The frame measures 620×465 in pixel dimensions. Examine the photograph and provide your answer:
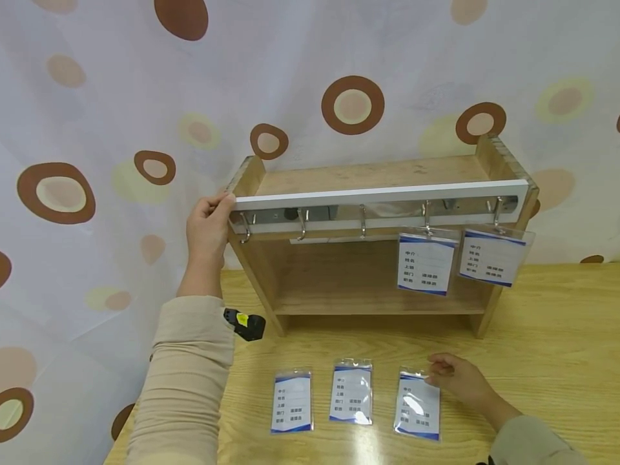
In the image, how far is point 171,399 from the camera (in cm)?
28.1

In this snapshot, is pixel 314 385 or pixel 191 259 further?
pixel 314 385

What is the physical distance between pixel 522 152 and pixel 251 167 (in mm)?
454

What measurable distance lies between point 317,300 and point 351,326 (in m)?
0.122

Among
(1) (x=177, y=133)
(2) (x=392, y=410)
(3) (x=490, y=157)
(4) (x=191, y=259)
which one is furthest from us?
(1) (x=177, y=133)

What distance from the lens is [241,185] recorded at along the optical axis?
0.503m

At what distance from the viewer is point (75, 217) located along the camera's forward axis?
48.4 centimetres

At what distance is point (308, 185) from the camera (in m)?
0.531

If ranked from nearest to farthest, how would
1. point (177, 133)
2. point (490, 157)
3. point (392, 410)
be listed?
point (490, 157) < point (392, 410) < point (177, 133)

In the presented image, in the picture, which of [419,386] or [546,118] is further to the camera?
[419,386]

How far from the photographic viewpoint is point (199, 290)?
1.155 feet

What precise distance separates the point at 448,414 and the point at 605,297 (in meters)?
0.418

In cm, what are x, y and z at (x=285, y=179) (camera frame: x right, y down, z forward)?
(-4.3, -10.6, 57.2)

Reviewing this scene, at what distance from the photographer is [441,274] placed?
0.414 metres

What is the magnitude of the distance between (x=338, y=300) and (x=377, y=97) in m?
0.387

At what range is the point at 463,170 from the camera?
50.3 centimetres

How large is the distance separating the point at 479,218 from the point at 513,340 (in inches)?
13.64

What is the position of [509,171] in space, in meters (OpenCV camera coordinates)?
(0.253, -0.086, 0.395)

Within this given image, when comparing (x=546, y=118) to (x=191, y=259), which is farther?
(x=546, y=118)

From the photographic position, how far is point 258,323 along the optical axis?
0.384m

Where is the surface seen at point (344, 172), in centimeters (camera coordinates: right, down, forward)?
(6.1, -11.7, 55.8)

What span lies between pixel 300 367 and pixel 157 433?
376 mm

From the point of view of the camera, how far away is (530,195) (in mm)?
354
